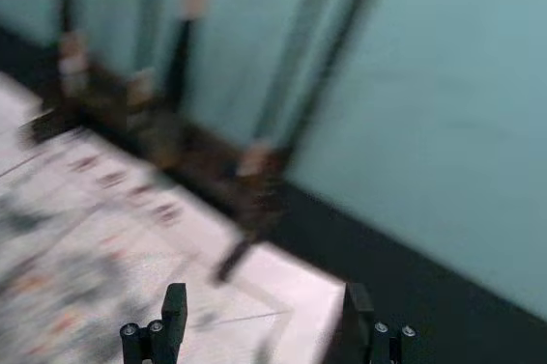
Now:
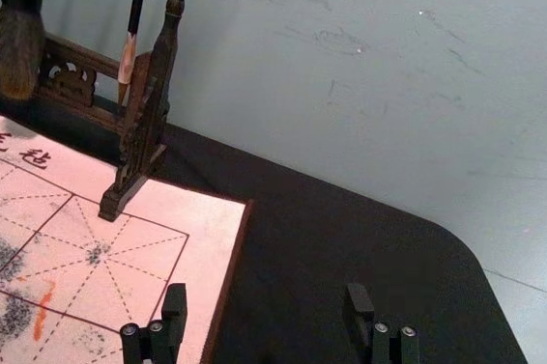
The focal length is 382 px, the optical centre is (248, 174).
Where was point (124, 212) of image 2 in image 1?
[234, 281]
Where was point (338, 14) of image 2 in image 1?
[477, 107]
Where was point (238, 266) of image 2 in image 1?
[328, 354]
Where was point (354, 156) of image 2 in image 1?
[472, 244]
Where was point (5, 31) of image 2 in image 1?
[157, 123]
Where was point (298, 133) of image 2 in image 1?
[412, 212]
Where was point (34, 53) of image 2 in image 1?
[177, 139]
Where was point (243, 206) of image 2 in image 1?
[342, 286]
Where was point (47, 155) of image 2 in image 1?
[177, 212]
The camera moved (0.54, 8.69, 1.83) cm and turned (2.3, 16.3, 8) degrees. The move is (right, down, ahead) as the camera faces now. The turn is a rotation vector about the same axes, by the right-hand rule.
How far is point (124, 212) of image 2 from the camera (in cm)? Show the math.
In image 1: (234, 281)
Lens distortion: small
Corrected for the turn = (234, 281) rotated by (-2.3, -16.3, -8) degrees = (138, 312)
Shift in y = 312 − 212 = 100 px
Pixels from centre = 312 − 174 = 138 px
Depth = (focal length × move down − pixels from centre × move ahead) / shift = (382 × 8.69 − 138 × 1.83) / 100 = (3319.58 − 252.54) / 100 = 3067.04 / 100 = 30.7 cm
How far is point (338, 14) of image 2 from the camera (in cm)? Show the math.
In image 1: (477, 107)
Lens distortion: small
Corrected for the turn = (477, 107) rotated by (-2.3, -16.3, -8) degrees = (338, 109)
Shift in y = 109 − 14 = 95 px
Pixels from centre = 109 − 174 = -65 px
Depth = (focal length × move down − pixels from centre × move ahead) / shift = (382 × 8.69 − (-65) × 1.83) / 95 = (3319.58 − (-118.95)) / 95 = 3438.53 / 95 = 36.2 cm
